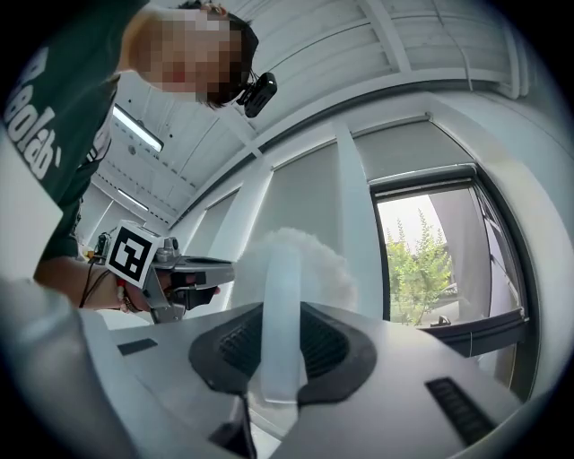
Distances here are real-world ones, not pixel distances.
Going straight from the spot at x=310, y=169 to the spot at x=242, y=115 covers 1.052 metres.
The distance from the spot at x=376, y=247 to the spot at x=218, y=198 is 2.182 metres.
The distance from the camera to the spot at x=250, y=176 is 1.340 metres.
